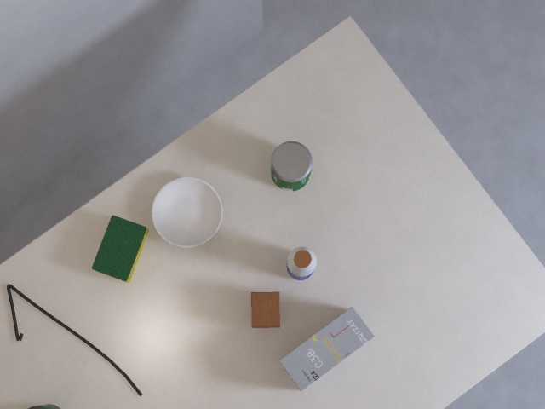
Operator: Give the 3D distance separating the bottle at pixel (301,263) and the box at pixel (326,348).
Robot: Just about 0.16 m.
Operator: Find the distance between the box at pixel (326,348) and the camera.
Robot: Depth: 1.90 m.
Operator: Quick one: depth of the bottle at pixel (301,263)?
Robot: I'd estimate 1.85 m.
Operator: What distance separates the block at pixel (265,310) from the camera?
Robot: 1.93 m or so.
